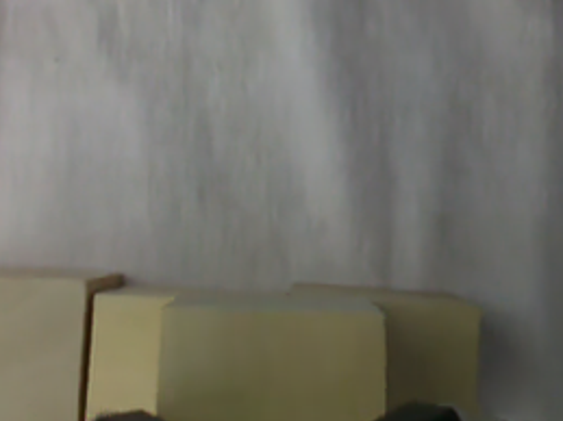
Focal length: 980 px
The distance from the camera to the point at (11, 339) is 31.3cm.
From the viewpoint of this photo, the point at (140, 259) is 37.0cm away.
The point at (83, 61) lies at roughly 37.1cm from the camera.
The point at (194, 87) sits 37.0cm from the camera.
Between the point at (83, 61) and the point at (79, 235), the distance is 6.6cm.
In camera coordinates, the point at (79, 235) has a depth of 37.0cm.
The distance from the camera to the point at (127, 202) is 37.0cm.
